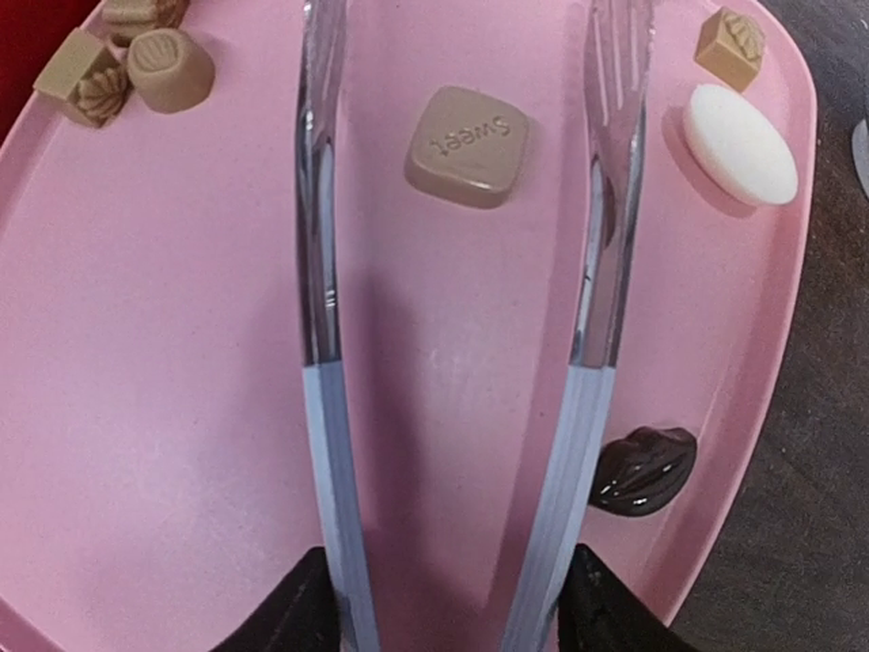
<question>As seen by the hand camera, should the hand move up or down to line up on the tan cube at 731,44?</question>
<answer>The answer is up.</answer>
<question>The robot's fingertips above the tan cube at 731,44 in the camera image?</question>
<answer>No.</answer>
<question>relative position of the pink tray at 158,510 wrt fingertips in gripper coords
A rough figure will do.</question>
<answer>Approximately 72 millimeters left, 7 millimeters up and 4 millimeters forward.</answer>
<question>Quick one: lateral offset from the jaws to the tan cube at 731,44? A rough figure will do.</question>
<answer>Estimate: 89 millimeters right.</answer>
